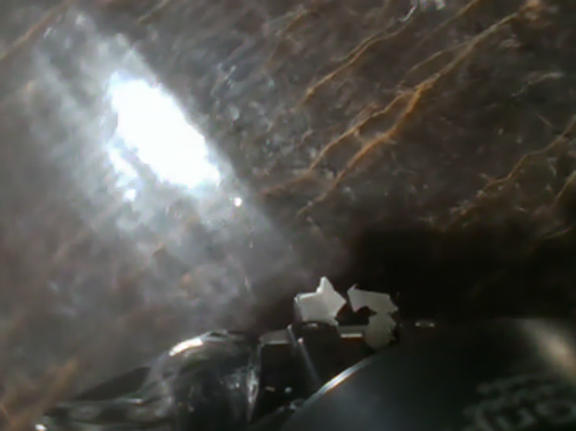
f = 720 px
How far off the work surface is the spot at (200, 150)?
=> Roughly 0.0 in
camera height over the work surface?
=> Roughly 16.5 in
